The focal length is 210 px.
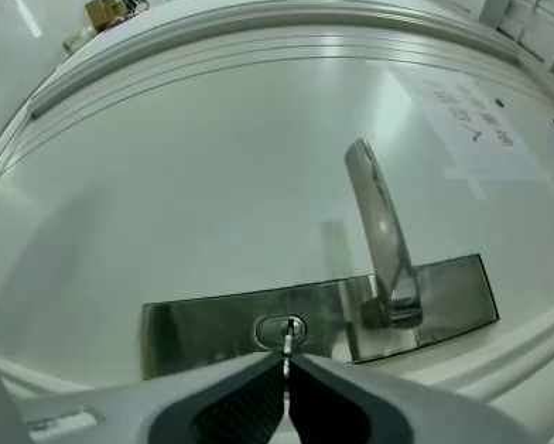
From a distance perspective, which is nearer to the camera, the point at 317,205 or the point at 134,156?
the point at 317,205

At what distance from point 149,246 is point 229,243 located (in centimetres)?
8.7

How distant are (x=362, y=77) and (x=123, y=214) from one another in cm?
42.3

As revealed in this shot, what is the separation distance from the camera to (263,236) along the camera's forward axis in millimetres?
192

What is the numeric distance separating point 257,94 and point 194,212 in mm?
225

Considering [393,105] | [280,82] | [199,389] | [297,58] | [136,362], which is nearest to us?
[199,389]

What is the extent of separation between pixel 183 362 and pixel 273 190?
177 mm

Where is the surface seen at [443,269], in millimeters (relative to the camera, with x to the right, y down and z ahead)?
(149, 40, 157)

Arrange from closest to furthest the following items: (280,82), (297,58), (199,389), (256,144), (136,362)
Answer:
(199,389) < (136,362) < (256,144) < (280,82) < (297,58)

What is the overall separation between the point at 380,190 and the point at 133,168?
298 mm

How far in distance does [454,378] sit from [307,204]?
0.196 metres

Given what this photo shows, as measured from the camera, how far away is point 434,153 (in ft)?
0.749

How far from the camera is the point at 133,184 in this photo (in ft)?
0.806

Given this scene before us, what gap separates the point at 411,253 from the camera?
0.170 meters

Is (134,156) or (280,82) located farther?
(280,82)

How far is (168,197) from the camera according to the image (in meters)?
0.227

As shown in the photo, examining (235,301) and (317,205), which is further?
(317,205)

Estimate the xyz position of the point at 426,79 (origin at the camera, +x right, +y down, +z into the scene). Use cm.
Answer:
(28.4, -28.6, 32.6)

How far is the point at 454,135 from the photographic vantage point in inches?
9.65

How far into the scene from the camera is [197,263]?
18.5 centimetres

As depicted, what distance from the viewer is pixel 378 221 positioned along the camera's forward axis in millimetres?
124

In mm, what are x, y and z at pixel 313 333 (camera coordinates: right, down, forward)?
(26, 81, 142)

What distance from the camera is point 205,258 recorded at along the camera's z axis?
18.7 centimetres
